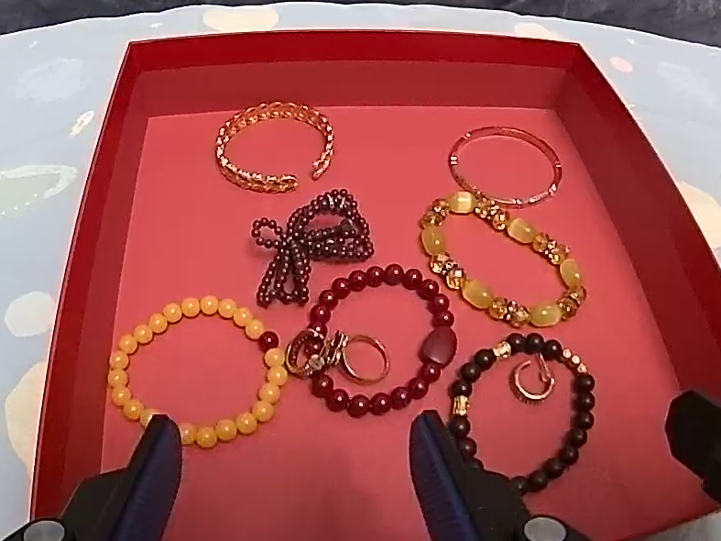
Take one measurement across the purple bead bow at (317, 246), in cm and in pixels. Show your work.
Real size ~ 4.8 cm
Endpoints: (267, 267), (367, 226)
Size in pixels = sqrt((367 - 267)**2 + (267 - 226)**2) = 108 px
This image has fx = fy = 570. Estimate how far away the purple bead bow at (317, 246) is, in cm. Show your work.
Distance = focal length * real size / size in pixels = 570 * 4.8 / 108 = 25.3 cm
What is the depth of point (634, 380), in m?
0.200
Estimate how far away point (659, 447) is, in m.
0.183
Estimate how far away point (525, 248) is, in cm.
24.0
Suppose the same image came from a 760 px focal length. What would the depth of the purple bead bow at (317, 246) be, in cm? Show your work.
Distance = focal length * real size / size in pixels = 760 * 4.8 / 108 = 33.8 cm
